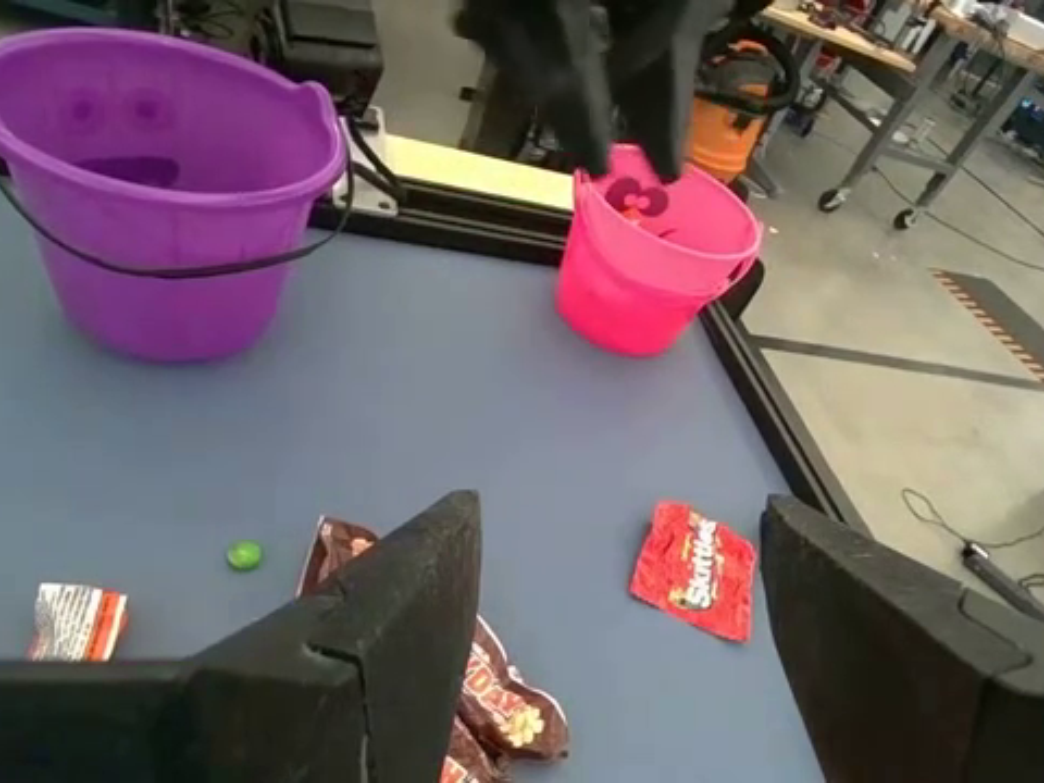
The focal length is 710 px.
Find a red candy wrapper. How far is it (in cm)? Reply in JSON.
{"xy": [692, 577], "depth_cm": 41.8}
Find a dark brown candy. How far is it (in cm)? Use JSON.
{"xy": [507, 710], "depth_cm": 30.9}
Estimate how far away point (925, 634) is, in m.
0.066
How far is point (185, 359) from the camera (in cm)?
40.5
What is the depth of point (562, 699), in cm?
34.3
